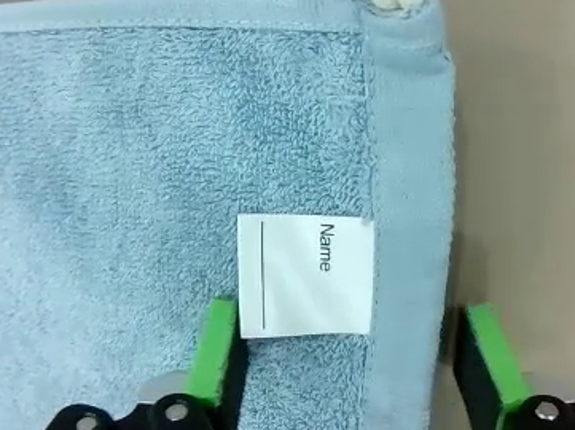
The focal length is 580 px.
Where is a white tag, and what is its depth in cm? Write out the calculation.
Location: (303, 265)
Endpoints: (239, 275), (371, 275)
Size in the image = 371 - 239 = 132 px
Real size ≈ 3.3 cm
Distance = focal length × real size / size in the image = 580 × 3.3 / 132 = 14.5 cm
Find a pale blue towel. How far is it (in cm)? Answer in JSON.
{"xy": [45, 166], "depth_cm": 14.7}
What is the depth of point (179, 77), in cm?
13.6
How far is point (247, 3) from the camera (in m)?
0.129
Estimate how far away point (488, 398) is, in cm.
10.9
